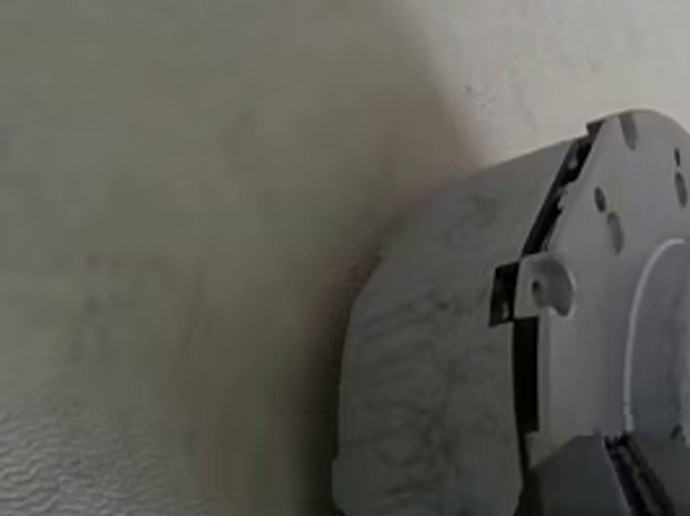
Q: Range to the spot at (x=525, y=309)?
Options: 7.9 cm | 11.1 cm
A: 11.1 cm
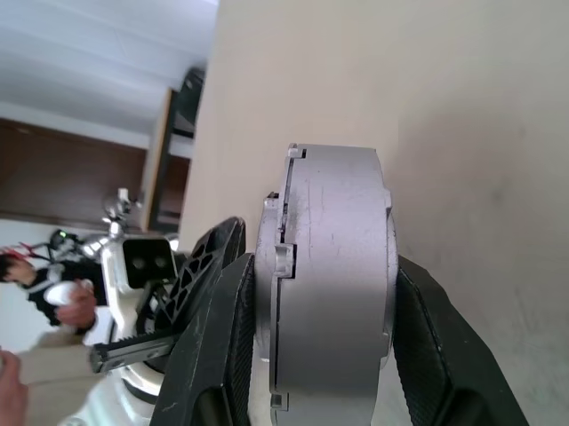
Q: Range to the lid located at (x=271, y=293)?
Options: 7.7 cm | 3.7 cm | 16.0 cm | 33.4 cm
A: 7.7 cm
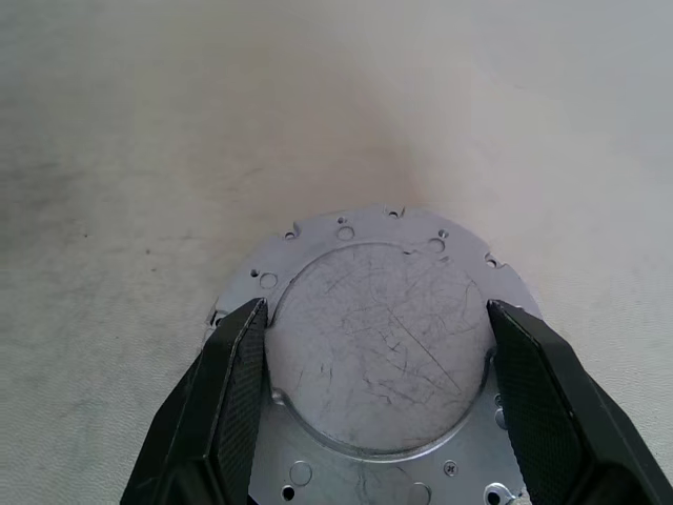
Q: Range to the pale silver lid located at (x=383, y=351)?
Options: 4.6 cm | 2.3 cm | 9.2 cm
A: 9.2 cm
